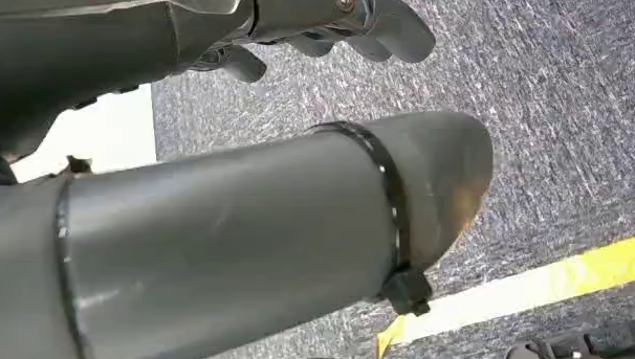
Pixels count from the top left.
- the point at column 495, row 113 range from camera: 65.3 cm
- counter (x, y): Not found
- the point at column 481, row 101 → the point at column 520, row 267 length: 24.3 cm
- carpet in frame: Yes
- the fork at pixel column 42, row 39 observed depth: No fork in this image
